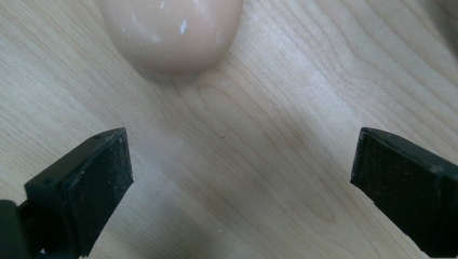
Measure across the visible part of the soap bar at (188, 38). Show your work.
Actual size ≈ 4.7 cm
Endpoints: (111, 38), (232, 38)
Apparent size = 232 - 111 = 121 px
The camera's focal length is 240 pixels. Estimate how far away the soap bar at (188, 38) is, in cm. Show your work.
Depth = focal length × actual size / apparent size = 240 × 4.7 / 121 = 9.3 cm
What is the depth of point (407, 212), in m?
0.07
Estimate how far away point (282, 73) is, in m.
0.11
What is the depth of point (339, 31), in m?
0.11
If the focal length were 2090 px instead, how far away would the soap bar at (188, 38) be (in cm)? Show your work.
Depth = focal length × actual size / apparent size = 2090 × 4.7 / 121 = 81.2 cm
